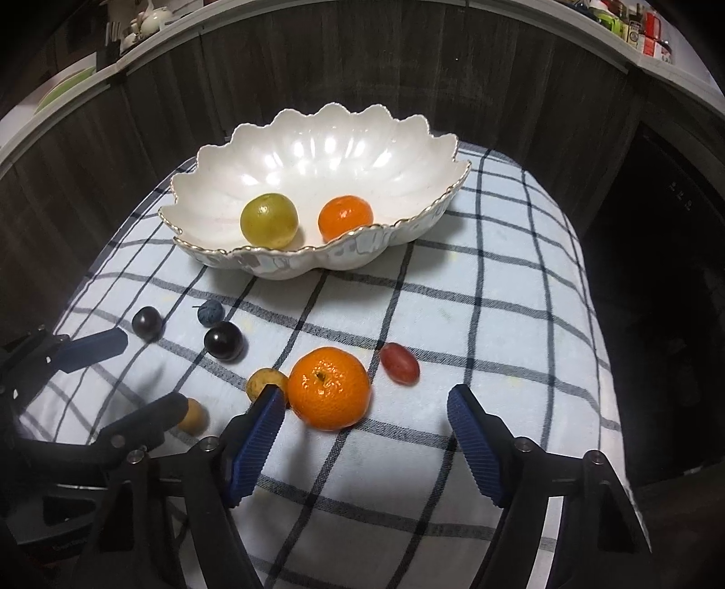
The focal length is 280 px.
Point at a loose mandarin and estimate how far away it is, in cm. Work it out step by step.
Position in the image: (330, 388)
Opposite edges: (299, 359), (360, 420)
Size in pixels = sqrt((360 - 299)**2 + (420 - 359)**2) = 86 px
Physical size ~ 4.6 cm
Depth = focal length * physical size / size in pixels = 280 * 4.6 / 86 = 15.0 cm
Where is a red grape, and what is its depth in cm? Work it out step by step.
Position in the image: (399, 363)
Opposite edges: (382, 347), (417, 382)
Size in pixels = sqrt((417 - 382)**2 + (382 - 347)**2) = 49 px
Physical size ~ 3.1 cm
Depth = focal length * physical size / size in pixels = 280 * 3.1 / 49 = 17.7 cm
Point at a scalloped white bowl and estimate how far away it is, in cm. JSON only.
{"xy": [218, 168], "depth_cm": 26.0}
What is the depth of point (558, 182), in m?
0.497
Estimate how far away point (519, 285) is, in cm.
20.7
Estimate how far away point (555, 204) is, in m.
0.289
